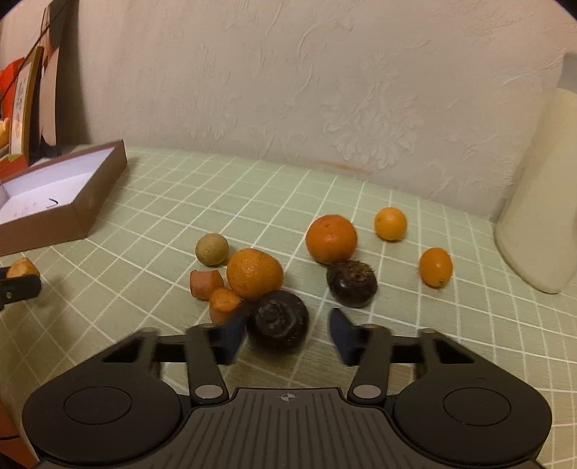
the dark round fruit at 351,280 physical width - 36 mm
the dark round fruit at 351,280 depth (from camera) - 186 mm
